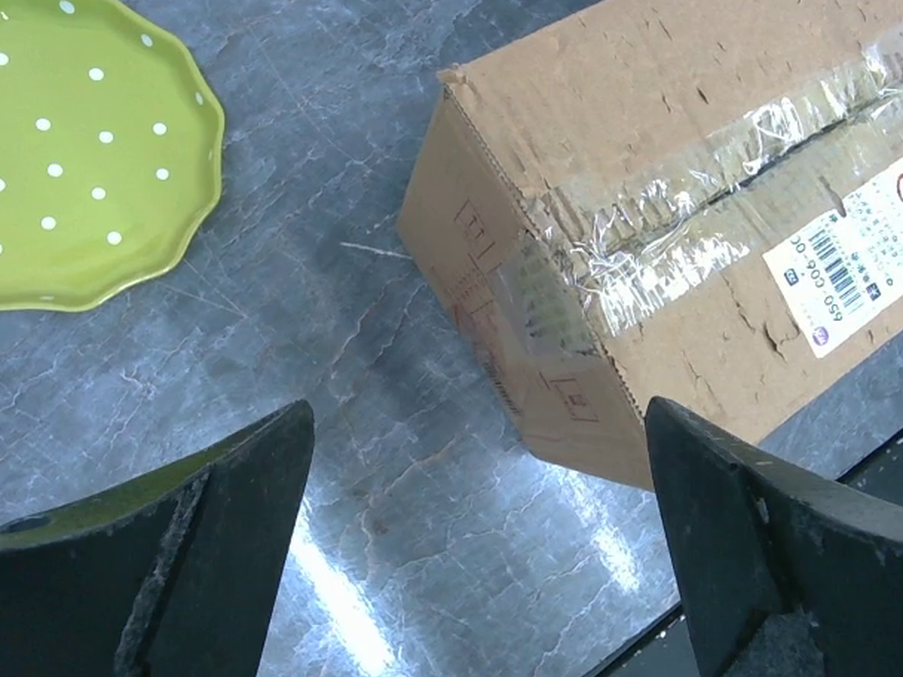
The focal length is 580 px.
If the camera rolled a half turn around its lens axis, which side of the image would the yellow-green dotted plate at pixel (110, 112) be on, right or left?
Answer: right
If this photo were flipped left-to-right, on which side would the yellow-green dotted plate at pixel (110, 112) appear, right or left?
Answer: right
